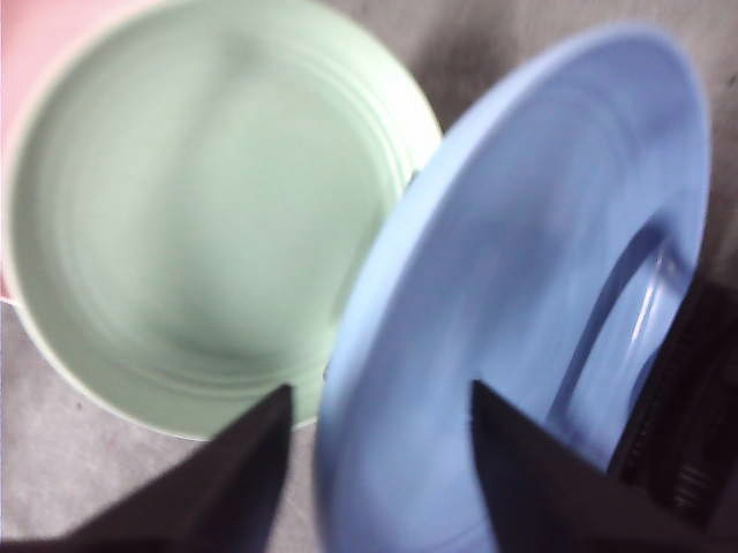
**Euclidean distance, fingertips → the pale green plate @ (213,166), in meters? Number only.**
0.155

